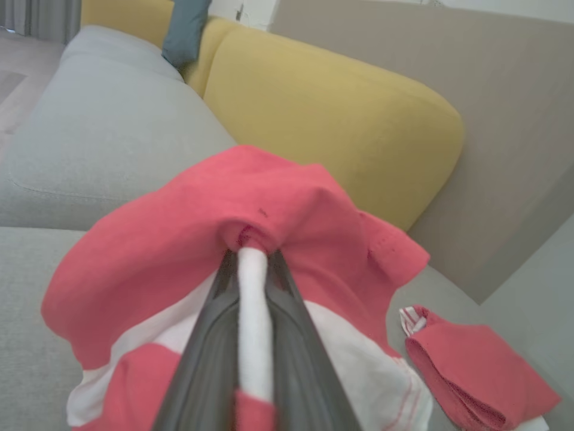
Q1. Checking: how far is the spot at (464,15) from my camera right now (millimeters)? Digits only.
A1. 784

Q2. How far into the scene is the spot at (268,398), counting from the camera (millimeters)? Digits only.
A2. 59

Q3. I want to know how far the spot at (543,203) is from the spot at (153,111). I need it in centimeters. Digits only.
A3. 93.3

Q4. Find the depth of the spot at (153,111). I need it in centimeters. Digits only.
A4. 77.4

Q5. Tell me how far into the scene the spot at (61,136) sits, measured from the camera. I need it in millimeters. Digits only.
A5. 501

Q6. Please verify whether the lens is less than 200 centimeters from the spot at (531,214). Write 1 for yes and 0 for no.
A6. 1

